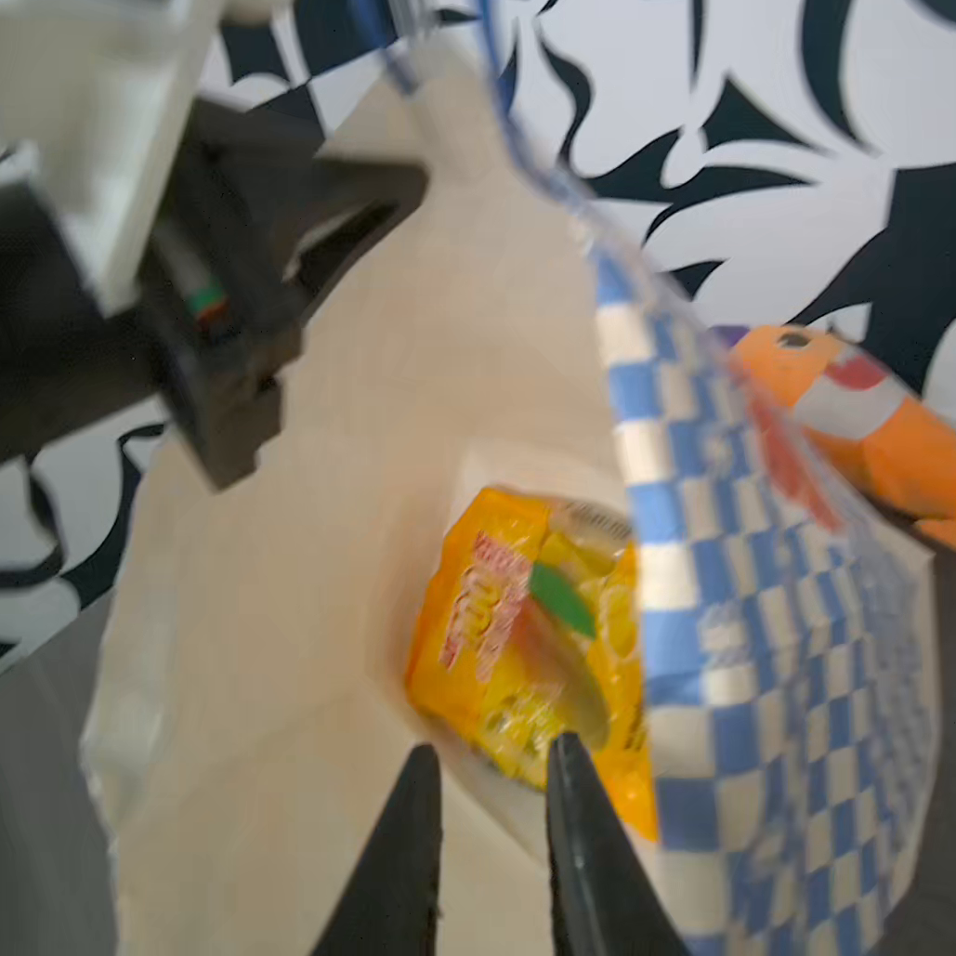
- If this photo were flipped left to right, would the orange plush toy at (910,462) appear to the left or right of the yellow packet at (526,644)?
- Left.
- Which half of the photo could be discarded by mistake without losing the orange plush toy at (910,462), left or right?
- Left.
